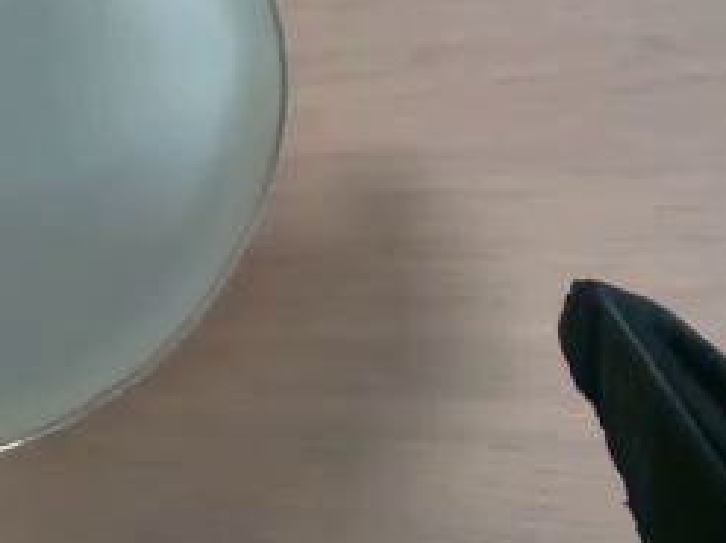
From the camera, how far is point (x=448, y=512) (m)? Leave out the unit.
0.180
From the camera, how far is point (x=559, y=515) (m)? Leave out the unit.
0.181
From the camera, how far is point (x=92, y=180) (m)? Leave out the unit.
0.204
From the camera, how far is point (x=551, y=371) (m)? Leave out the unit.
0.191
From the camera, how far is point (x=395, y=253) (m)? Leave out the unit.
0.199
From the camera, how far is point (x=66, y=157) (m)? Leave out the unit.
0.206
